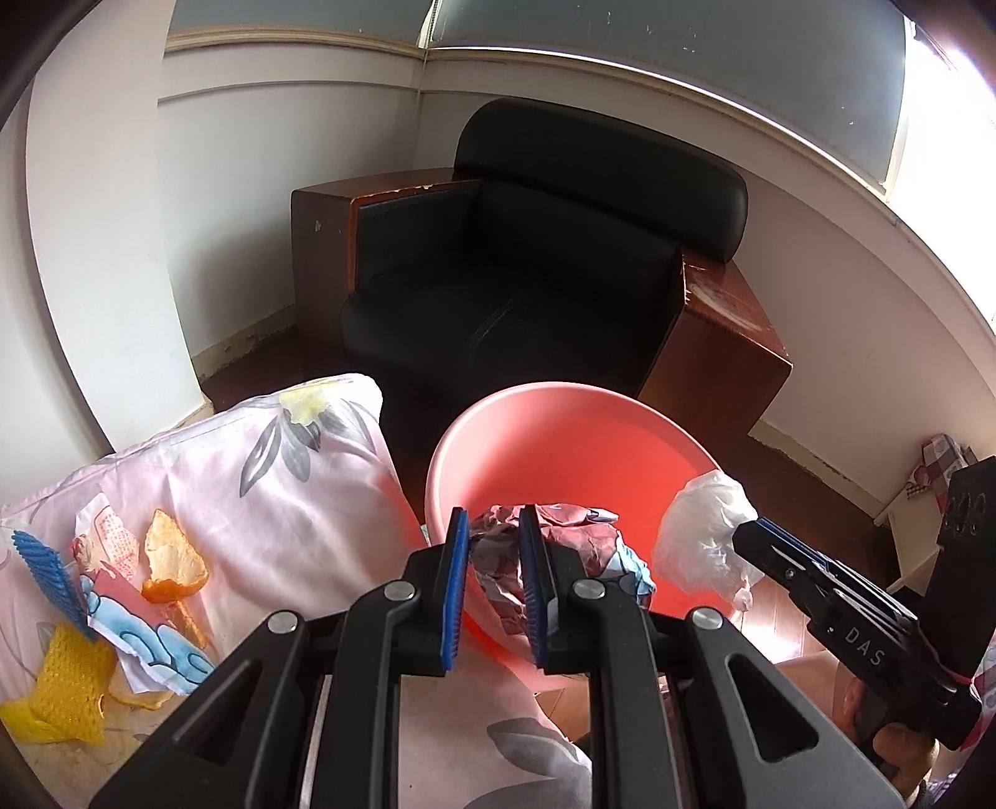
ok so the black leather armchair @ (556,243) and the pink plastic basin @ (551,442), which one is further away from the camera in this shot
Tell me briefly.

The black leather armchair.

